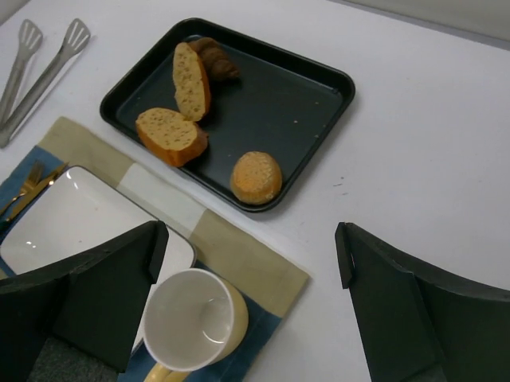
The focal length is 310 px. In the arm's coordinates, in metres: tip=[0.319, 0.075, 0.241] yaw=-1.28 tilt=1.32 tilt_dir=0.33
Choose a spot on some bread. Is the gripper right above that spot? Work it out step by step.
Bread: at (174, 138)
Going straight down, the gripper lands at: (287, 291)
Error right in the image ≈ -0.142 m
Error up in the image ≈ 0.192 m
Image right, in the arm's axes = (cos(yaw), sin(yaw)) = (cos(-1.28), sin(-1.28)) = (0.287, -0.958)
Image up, in the arm's axes = (-sin(yaw), cos(yaw)) = (0.958, 0.287)
Move = error right * image right + error up * image up = -0.142 * (0.287, -0.958) + 0.192 * (0.958, 0.287) = (0.143, 0.191) m
New position = tip + move = (0.319, 0.075) + (0.143, 0.191) = (0.462, 0.266) m
Length of the move = sqrt(0.143^2 + 0.191^2) = 0.239 m
Lined up (within 0.02 m)? 0.239 >= 0.02, so no
